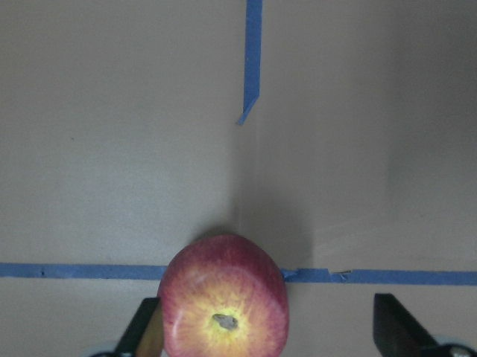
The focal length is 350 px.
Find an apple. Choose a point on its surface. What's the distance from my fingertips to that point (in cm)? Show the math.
Where the fingertips would meet: pixel (265, 303), depth: about 16.0 cm
Apple: pixel (222, 290), depth: about 16.7 cm
Ahead = object depth - fingertip depth = 16.7 - 16.0 = 0.7 cm
Right of the fingertips: about -2.0 cm
Down from the fingertips: about -0.4 cm
Total distance = sqrt(ahead^2 + right^2 + down^2) = sqrt(0.7^2 + (-2.0)^2 + (-0.4)^2) = 2.2 cm
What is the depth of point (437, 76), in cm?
21.6
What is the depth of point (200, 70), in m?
0.217
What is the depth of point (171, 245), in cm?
22.9
